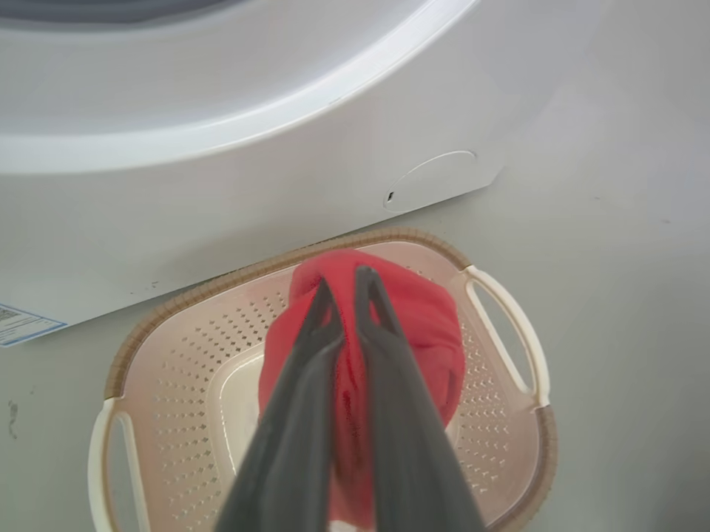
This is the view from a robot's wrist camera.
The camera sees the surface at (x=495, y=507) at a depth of 10.1 in.
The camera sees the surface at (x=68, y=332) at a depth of 17.0 in.
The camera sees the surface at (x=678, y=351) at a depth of 17.3 in.
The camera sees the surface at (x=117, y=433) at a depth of 11.0 in.
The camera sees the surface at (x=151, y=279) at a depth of 14.9 in.
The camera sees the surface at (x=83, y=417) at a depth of 15.8 in.
